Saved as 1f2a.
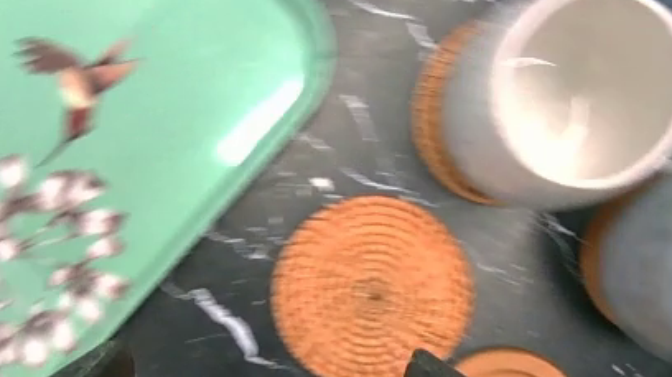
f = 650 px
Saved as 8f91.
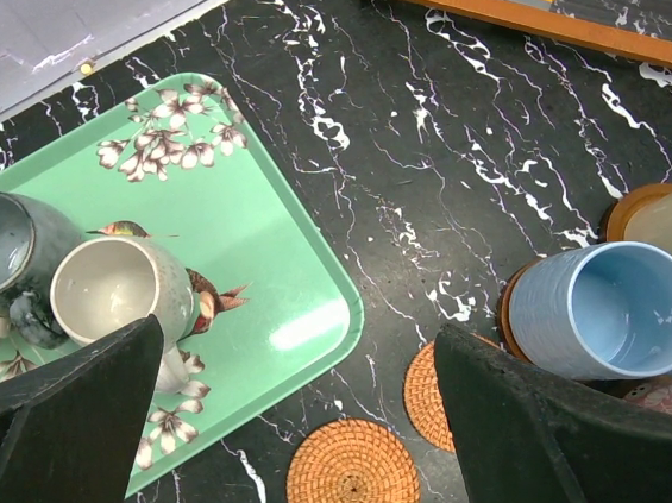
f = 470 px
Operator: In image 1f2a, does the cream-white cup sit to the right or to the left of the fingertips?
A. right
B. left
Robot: A
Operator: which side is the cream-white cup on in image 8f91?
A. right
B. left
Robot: B
